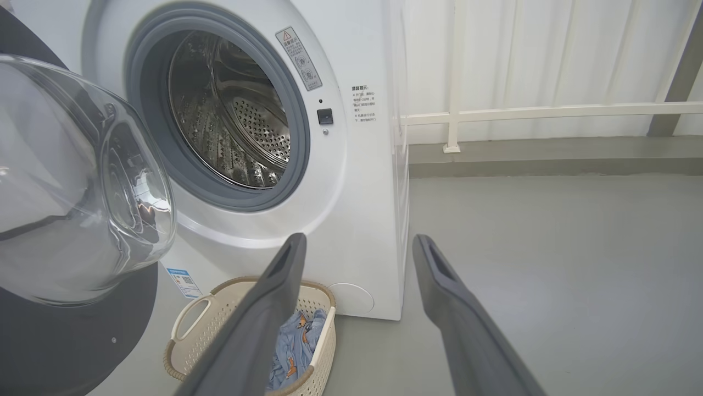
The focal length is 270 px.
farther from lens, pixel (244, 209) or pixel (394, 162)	Pixel (244, 209)
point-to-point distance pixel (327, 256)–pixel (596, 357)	51.6 cm
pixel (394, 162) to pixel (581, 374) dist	48.8 cm
